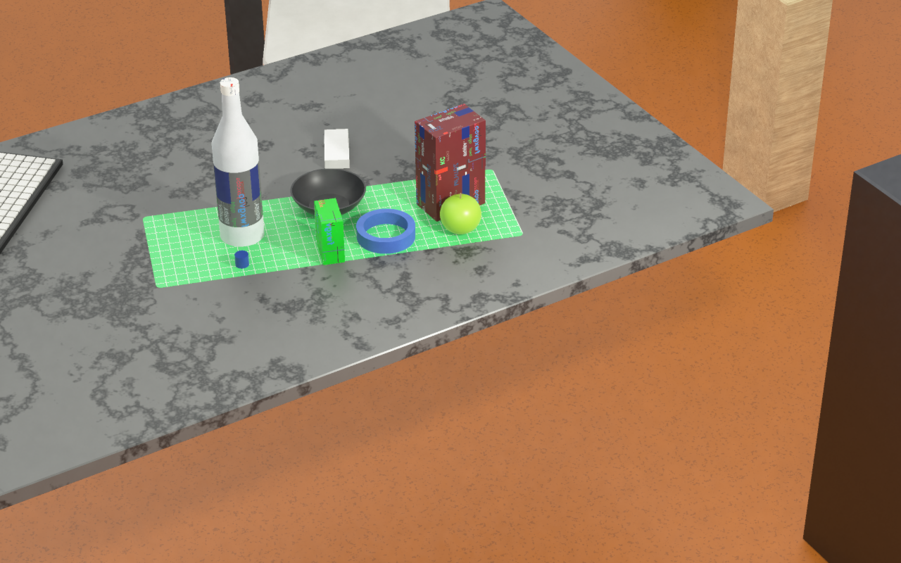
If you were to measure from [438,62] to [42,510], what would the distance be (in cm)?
121.5

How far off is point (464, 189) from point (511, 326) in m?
1.12

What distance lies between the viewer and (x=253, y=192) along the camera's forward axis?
3.27 m

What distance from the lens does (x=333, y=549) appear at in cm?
388.2

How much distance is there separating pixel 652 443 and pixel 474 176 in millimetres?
1001

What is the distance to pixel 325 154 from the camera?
3.52 meters

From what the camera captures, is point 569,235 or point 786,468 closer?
point 569,235

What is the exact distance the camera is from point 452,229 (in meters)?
3.32

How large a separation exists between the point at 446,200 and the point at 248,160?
1.139ft

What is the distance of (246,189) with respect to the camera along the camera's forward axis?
3258 millimetres

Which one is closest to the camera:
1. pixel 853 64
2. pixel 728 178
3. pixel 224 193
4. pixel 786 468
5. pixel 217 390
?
pixel 217 390

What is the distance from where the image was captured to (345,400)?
13.958 ft

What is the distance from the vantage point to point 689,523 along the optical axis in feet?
12.92

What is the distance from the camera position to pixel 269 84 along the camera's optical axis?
3754 millimetres

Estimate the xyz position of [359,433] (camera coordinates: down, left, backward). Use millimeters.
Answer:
(324, 194, -4166)

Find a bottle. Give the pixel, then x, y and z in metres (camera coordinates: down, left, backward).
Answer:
(236, 172), at (-0.180, 0.354, -3.232)

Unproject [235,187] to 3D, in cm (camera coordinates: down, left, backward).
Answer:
(-15.6, 35.8, -325.0)

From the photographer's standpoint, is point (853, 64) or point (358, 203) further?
point (853, 64)
